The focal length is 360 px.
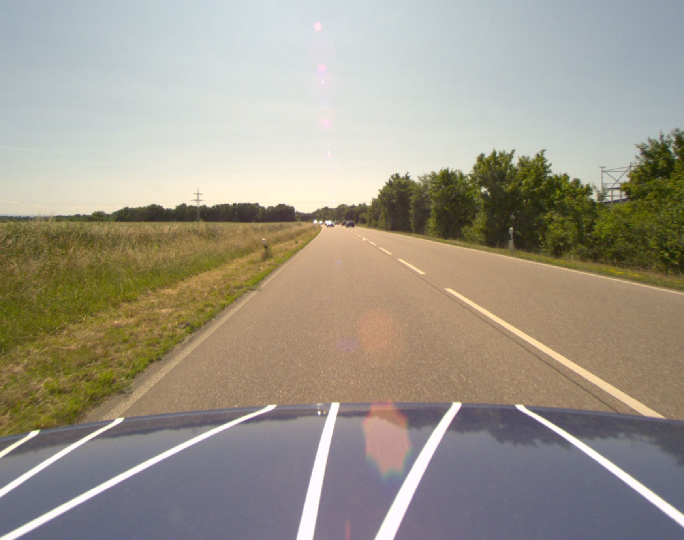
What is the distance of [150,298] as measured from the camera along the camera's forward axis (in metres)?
8.19

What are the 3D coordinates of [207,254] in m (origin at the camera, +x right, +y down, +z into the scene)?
(-5.10, -0.61, 13.52)

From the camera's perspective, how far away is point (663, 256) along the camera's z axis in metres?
9.99

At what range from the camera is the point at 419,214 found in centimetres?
3658

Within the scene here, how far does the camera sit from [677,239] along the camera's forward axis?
9.49 metres

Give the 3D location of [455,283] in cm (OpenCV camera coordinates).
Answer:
(282, 29, 907)

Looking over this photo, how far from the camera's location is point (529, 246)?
1675cm

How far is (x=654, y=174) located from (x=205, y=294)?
20.6 meters

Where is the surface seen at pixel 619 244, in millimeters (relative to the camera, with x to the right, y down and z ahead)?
(8675, -837, 11408)

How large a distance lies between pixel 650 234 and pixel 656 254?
1.20 meters

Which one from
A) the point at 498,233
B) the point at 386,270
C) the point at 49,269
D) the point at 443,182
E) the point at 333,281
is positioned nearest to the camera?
the point at 49,269

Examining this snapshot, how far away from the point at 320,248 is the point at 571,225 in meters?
12.8

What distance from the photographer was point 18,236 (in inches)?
357

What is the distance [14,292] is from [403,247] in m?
16.6

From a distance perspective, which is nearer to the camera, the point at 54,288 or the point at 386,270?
the point at 54,288

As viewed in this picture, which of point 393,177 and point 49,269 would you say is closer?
point 49,269

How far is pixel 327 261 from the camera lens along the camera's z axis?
1484 centimetres

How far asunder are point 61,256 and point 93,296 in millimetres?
2783

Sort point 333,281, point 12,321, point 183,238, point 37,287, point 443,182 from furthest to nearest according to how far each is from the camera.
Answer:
point 443,182
point 183,238
point 333,281
point 37,287
point 12,321

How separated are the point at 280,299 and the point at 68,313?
373 centimetres

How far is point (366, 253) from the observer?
57.3ft

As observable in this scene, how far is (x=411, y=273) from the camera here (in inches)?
427

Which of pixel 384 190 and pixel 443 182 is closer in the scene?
pixel 443 182
